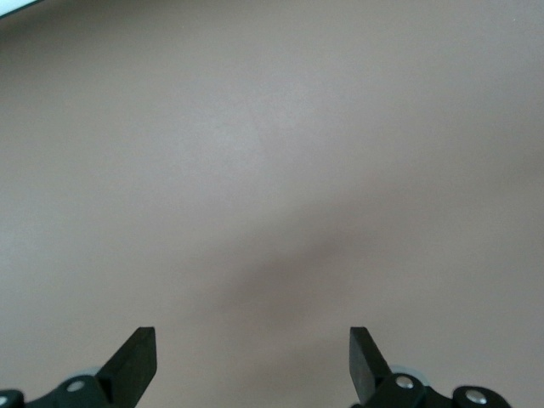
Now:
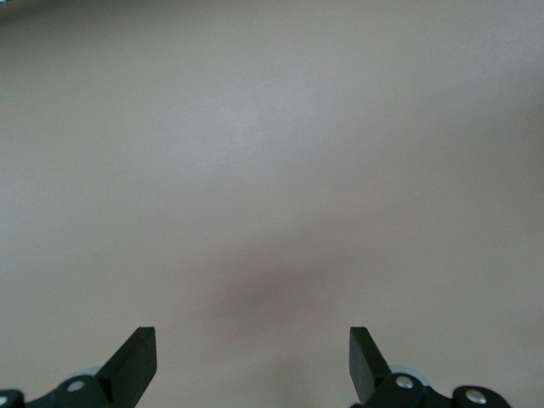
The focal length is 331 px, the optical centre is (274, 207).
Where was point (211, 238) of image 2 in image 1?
[217, 280]
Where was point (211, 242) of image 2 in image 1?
[217, 284]
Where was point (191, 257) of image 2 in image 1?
[197, 303]
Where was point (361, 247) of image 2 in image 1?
[388, 274]
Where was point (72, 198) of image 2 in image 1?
[57, 249]
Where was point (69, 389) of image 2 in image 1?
on the gripper
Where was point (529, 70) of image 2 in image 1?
out of view
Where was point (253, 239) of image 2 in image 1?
[265, 276]
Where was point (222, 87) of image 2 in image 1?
[214, 109]
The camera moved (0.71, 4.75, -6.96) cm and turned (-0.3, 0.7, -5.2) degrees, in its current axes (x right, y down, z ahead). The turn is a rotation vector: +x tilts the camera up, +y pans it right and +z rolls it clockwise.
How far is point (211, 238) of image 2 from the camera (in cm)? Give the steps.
In image 1: (217, 280)
Lens distortion: small
Without the rotation = (217, 280) rotated by (0.3, -0.7, 5.2) degrees = (207, 273)
Disparity in y = 273 − 238 = 35 px
Pixels from centre = 273 − 207 = 66 px
Depth = (focal length × move down − pixels from centre × move ahead) / disparity = (331 × 4.75 − 66 × (-6.96)) / 35 = (1572.25 − (-459.36)) / 35 = 2031.61 / 35 = 58.0 cm
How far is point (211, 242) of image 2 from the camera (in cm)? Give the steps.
In image 1: (217, 284)
Lens distortion: small
Without the rotation = (217, 284) rotated by (0.3, -0.7, 5.2) degrees = (206, 277)
Disparity in y = 277 − 242 = 35 px
Pixels from centre = 277 − 207 = 70 px
Depth = (focal length × move down − pixels from centre × move ahead) / disparity = (331 × 4.75 − 70 × (-6.96)) / 35 = (1572.25 − (-487.2)) / 35 = 2059.45 / 35 = 58.8 cm
